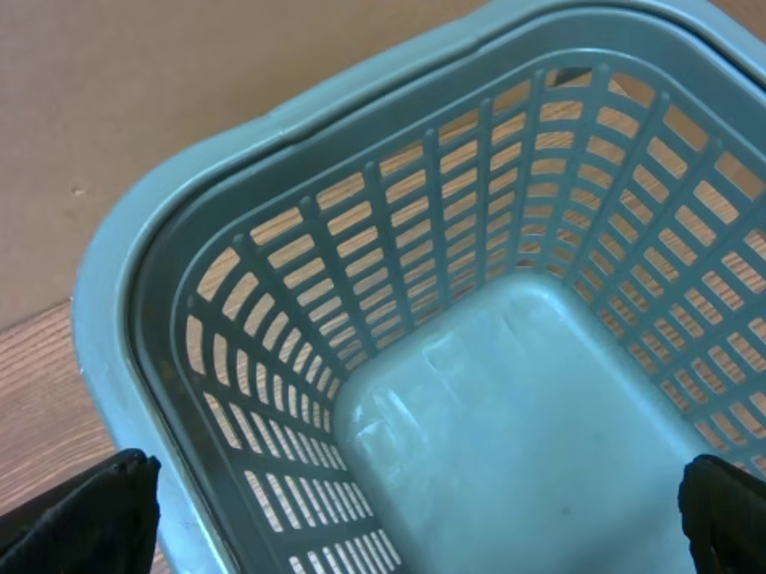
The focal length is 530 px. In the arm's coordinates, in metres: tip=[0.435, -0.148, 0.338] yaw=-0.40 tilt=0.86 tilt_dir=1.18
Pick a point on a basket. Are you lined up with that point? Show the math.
Basket: at (131, 307)
Where the gripper would land if it went straight down: (435, 515)
Error right in the image: about -0.107 m
Error up in the image: about 0.061 m
Image right, in the arm's axes = (cos(yaw), sin(yaw)) = (cos(-0.40), sin(-0.40)) = (0.921, -0.389)
Image up, in the arm's axes = (-sin(yaw), cos(yaw)) = (0.389, 0.921)
Move = error right * image right + error up * image up = -0.107 * (0.921, -0.389) + 0.061 * (0.389, 0.921) = (-0.075, 0.098) m
Target = tip + move = (0.435, -0.148) + (-0.075, 0.098) = (0.360, -0.050) m
Distance to move = sqrt((-0.075)^2 + 0.098^2) = 0.123 m
Lined up (within 0.02 m)? 0.123 >= 0.02, so no
